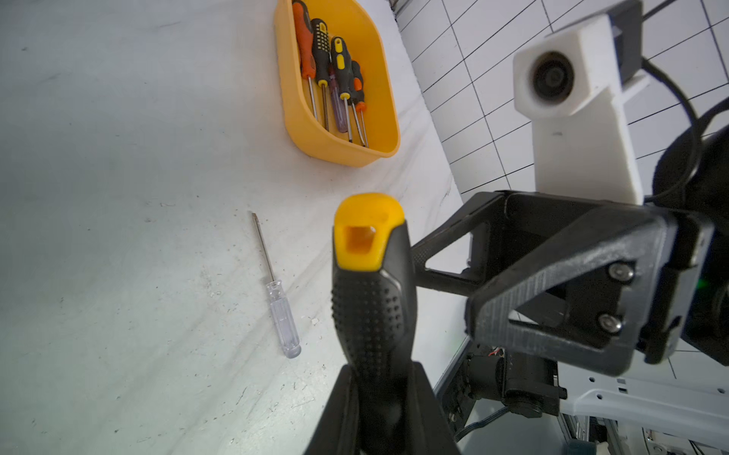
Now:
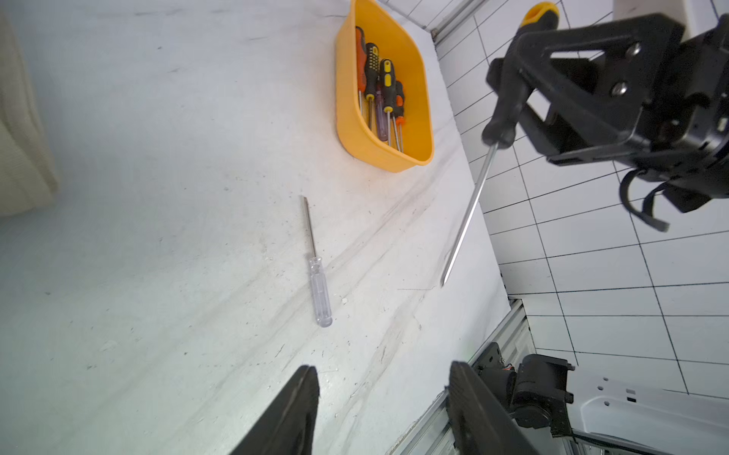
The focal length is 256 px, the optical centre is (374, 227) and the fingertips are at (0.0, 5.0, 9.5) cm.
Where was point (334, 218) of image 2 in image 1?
[293, 230]
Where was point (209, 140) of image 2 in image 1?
[116, 163]
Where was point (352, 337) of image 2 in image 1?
[328, 359]
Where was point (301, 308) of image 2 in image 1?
[263, 341]
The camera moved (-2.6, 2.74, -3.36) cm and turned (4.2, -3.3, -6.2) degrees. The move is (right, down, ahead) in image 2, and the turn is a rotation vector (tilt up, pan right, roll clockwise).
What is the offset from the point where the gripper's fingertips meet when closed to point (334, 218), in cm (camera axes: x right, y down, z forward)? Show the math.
In image 1: (293, 230)
Lens distortion: small
Corrected for the turn = (293, 230) rotated by (-4.2, 3.3, 6.2) degrees = (308, 241)
Parallax in x = 308 - 334 = -26 px
Pixels from centre = 308 - 374 = -66 px
Depth = (focal length · move right - pixels from centre · move ahead) / parallax = (256 · (-2.6) - (-66) · (-3.36)) / (-26) = (-665.6 - 221.76) / (-26) = -887.36 / (-26) = 34.1 cm
Right of the camera = (x - centre x) · depth / focal length = (334 - 374) · 34.1 / 256 = -5.3 cm
Down from the camera = (y - centre y) · depth / focal length = (218 - 227) · 34.1 / 256 = -1.2 cm
Offset = (right, down, depth) - fingertips = (-5.3, -1.2, 34.1) - (0.0, 5.0, 9.5) = (-5.3, -6.2, 24.6) cm
Between the fingers? no
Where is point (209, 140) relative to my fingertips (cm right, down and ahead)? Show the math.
In image 1: (116, 163)
Lens distortion: small
Corrected for the turn = (116, 163) rotated by (-4.2, 3.3, 6.2) degrees = (155, 161)
Parallax in x = 155 - 209 = -54 px
Pixels from centre = 155 - 374 = -219 px
Depth = (focal length · move right - pixels from centre · move ahead) / parallax = (256 · (-2.6) - (-219) · (-3.36)) / (-54) = (-665.6 - 735.84) / (-54) = -1401.44 / (-54) = 26.0 cm
Right of the camera ≈ -16.9 cm
Down from the camera ≈ -8.3 cm
Offset = (right, down, depth) - fingertips = (-16.9, -8.3, 26.0) - (0.0, 5.0, 9.5) = (-16.9, -13.3, 16.5) cm
Between the fingers? no
